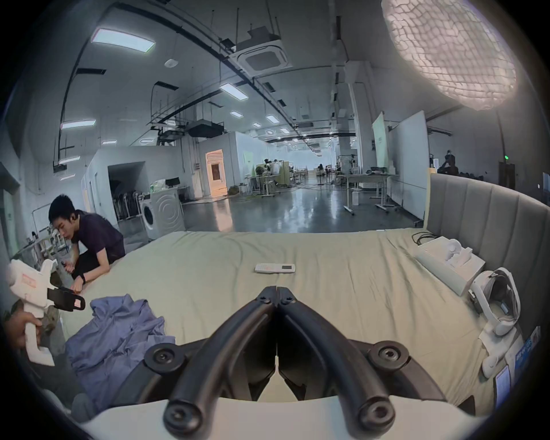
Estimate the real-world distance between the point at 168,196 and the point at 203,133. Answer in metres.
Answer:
5.40
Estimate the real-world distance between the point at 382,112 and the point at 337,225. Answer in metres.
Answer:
2.99
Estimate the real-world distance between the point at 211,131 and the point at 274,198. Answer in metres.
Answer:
4.43
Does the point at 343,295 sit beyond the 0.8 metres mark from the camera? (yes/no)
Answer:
no
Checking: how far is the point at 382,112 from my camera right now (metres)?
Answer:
2.69
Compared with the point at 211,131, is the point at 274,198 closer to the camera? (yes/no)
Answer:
yes
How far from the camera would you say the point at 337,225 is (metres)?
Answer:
2.44
